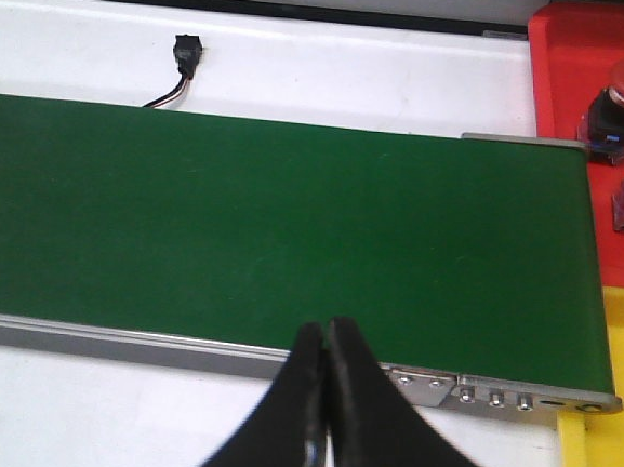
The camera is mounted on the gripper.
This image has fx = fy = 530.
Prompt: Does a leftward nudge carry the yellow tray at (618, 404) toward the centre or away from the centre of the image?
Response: toward the centre

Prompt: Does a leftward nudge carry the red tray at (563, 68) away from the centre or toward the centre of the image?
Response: toward the centre

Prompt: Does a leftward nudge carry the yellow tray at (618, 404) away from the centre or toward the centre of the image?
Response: toward the centre

